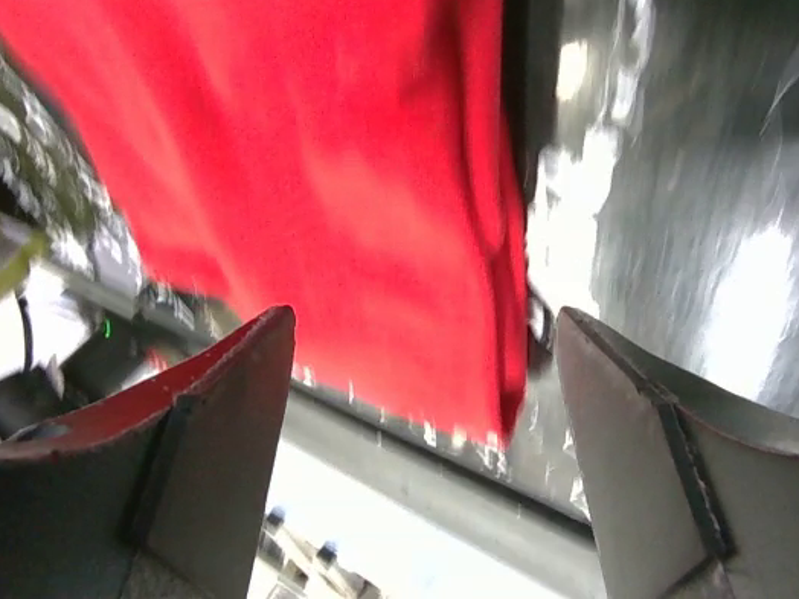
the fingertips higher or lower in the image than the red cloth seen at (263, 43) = lower
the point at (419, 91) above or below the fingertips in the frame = above
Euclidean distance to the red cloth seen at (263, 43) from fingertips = 8.4 centimeters
